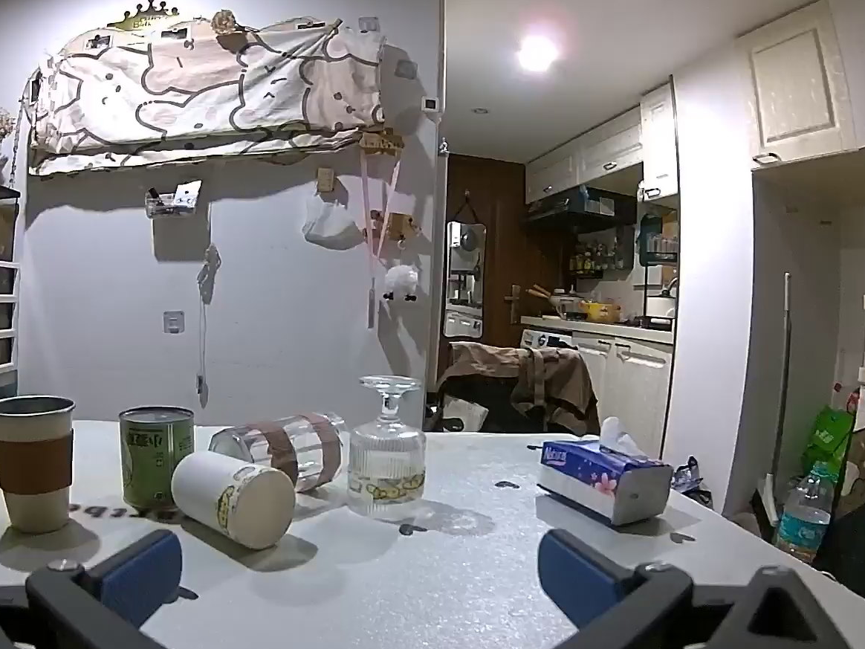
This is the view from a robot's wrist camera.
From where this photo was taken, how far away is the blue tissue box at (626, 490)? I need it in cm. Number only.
46.7
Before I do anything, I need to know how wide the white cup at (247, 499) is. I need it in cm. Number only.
5.7
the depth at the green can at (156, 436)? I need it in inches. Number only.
18.5
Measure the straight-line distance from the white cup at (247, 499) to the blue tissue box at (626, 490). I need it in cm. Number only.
33.6
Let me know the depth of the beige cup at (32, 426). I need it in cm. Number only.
37.3
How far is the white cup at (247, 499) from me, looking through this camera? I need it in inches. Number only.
15.8
